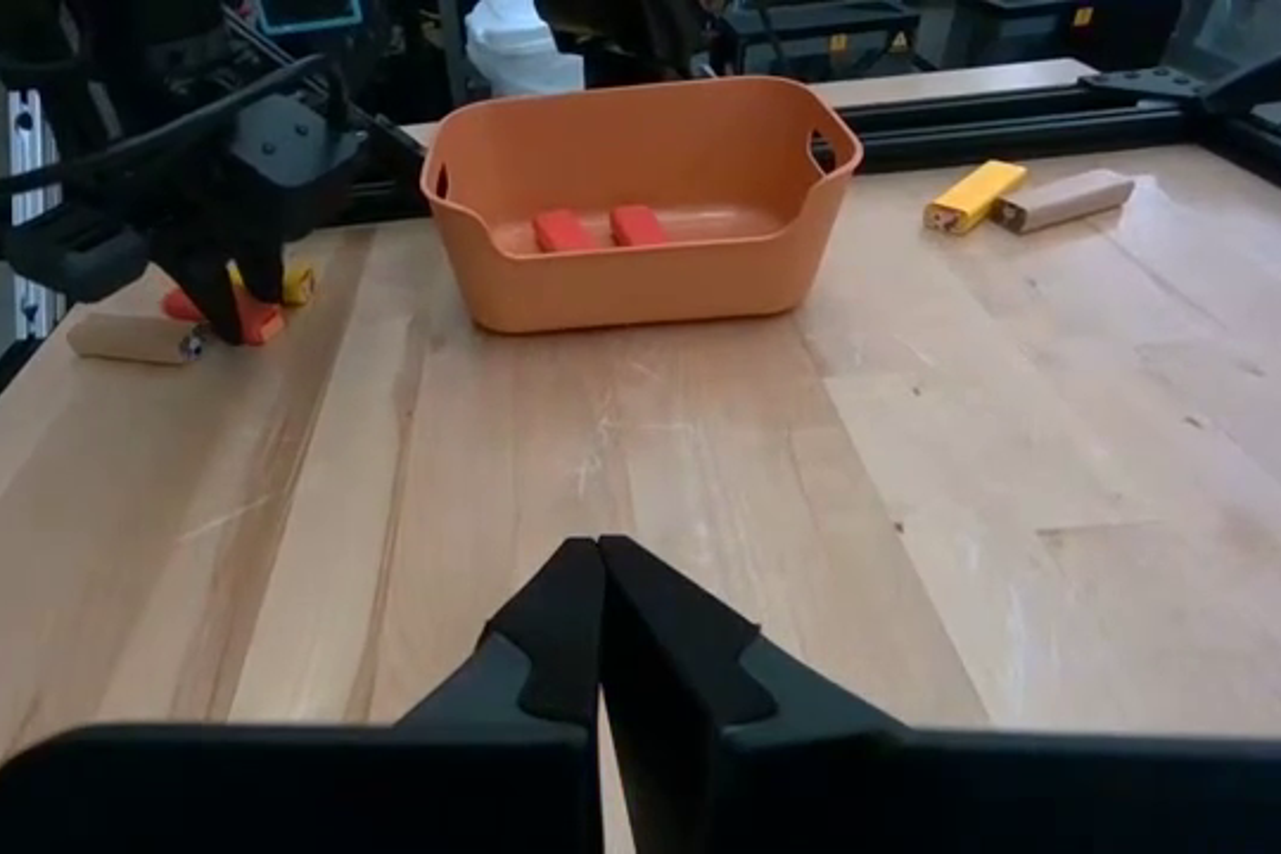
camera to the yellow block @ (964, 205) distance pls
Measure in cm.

It's roughly 42.6 cm from the lens.

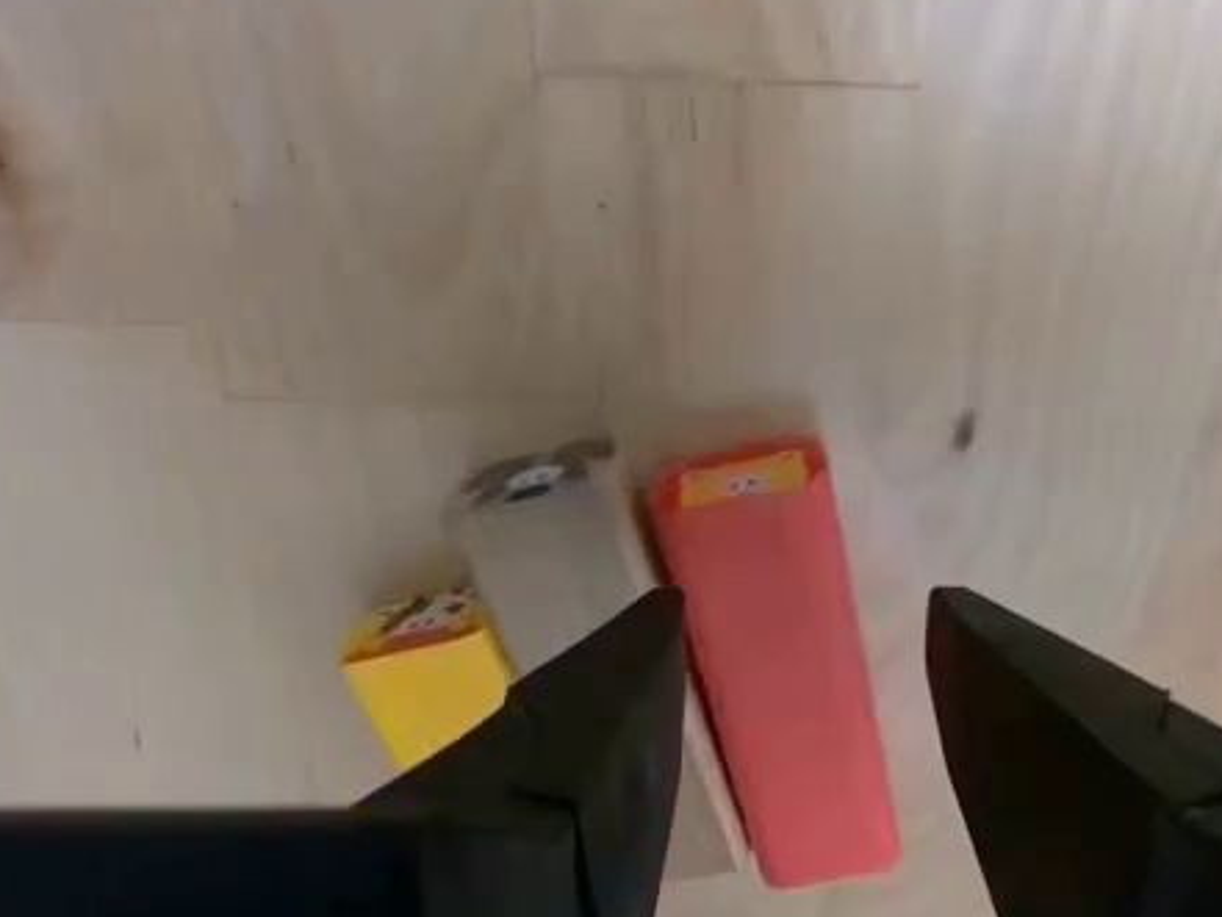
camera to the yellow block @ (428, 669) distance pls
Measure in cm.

It's roughly 12.6 cm from the lens.

